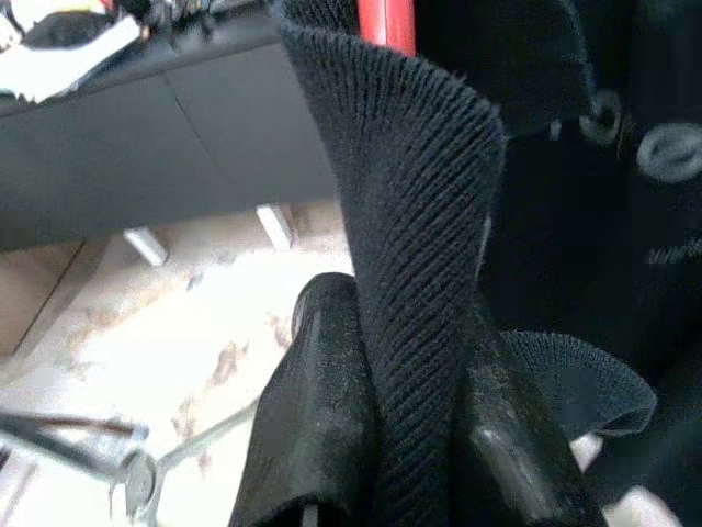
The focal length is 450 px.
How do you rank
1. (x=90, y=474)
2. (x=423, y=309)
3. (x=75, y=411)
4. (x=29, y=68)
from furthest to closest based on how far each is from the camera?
(x=75, y=411)
(x=29, y=68)
(x=90, y=474)
(x=423, y=309)

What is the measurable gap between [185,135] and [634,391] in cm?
87.0

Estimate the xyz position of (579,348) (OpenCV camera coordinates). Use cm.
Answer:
(5.4, 2.1, 10.5)

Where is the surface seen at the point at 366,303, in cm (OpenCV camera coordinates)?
(0.2, 0.6, 6.2)

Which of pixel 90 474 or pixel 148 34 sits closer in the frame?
pixel 90 474

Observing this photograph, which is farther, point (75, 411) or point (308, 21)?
point (75, 411)

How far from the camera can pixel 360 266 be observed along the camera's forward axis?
0.212 ft

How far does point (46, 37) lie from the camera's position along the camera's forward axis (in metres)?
0.816

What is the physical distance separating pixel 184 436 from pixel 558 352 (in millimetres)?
930

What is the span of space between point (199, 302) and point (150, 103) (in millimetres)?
507

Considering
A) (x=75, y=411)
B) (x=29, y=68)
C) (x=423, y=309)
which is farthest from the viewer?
(x=75, y=411)

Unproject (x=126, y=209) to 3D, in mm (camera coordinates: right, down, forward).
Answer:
(-515, -121, 1000)

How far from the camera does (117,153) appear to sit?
0.879 m

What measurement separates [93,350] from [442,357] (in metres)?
1.253

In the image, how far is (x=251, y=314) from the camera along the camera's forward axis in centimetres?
104.9

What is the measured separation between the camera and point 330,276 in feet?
0.266

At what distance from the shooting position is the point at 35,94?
2.589ft

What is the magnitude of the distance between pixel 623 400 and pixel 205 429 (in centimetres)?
90.4

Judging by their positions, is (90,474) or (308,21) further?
(90,474)

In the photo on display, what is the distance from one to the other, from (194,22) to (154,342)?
712 millimetres

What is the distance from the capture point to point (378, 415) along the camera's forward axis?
2.24 inches

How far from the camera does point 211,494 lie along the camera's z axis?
797 mm

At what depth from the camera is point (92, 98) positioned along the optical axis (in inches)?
31.17
